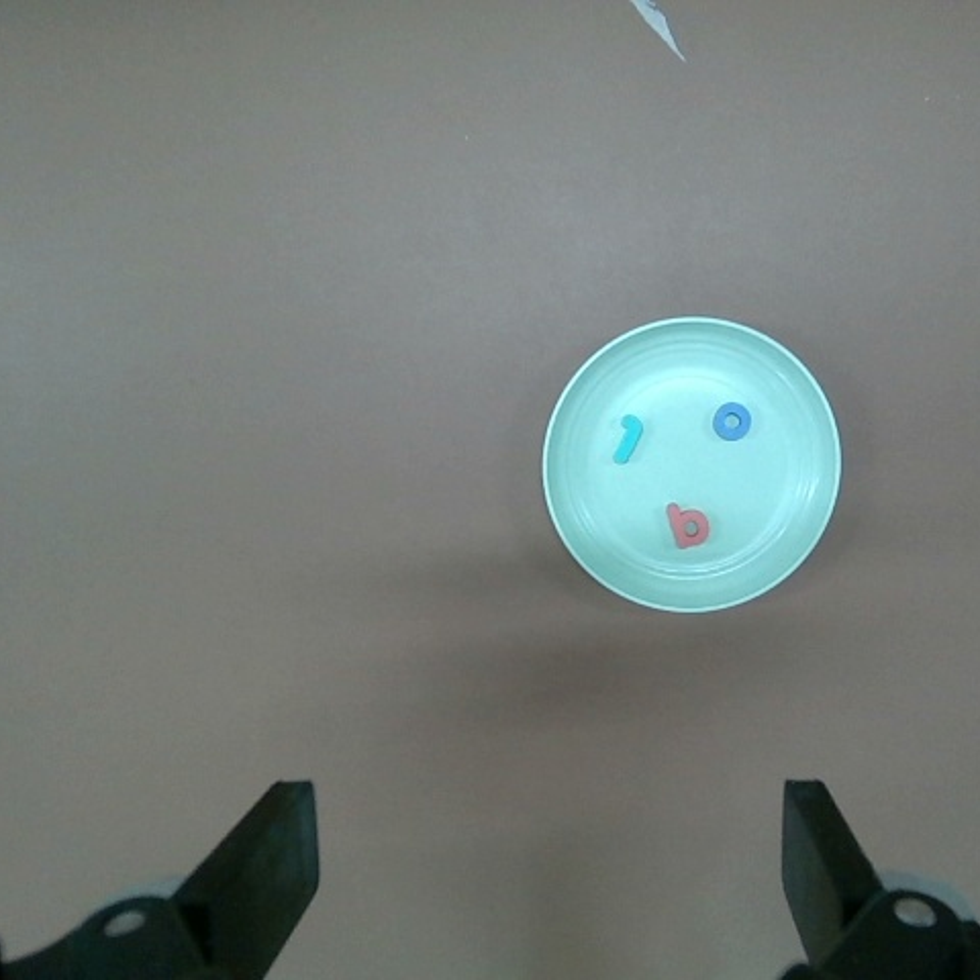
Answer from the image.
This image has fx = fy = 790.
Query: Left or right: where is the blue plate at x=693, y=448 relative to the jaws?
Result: right
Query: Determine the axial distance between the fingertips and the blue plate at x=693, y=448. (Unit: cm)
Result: about 38.4 centimeters
